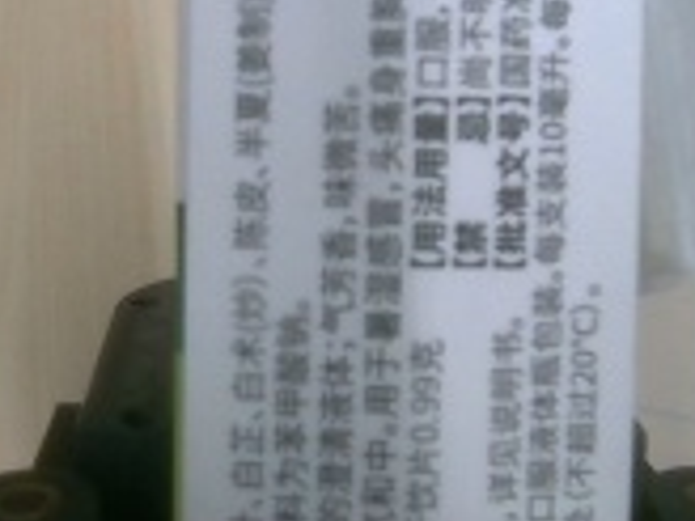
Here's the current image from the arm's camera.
* **depth order the spot at pixel [23, 332] vs the box at [413, 290] - farther:** the spot at pixel [23, 332]
* **depth order the spot at pixel [10, 23] vs the spot at pixel [319, 48] - farther:** the spot at pixel [10, 23]
* **distance from camera to the spot at pixel [319, 19]:** 6.3 centimetres
* **the spot at pixel [425, 99] depth:** 6.4 centimetres
* **the spot at pixel [319, 48]–the box at [413, 290] distance:** 1.8 centimetres
* **3D dist the spot at pixel [332, 434] to the spot at pixel [23, 332]:** 20.1 centimetres
* **the spot at pixel [332, 434] depth estimate:** 6.4 centimetres
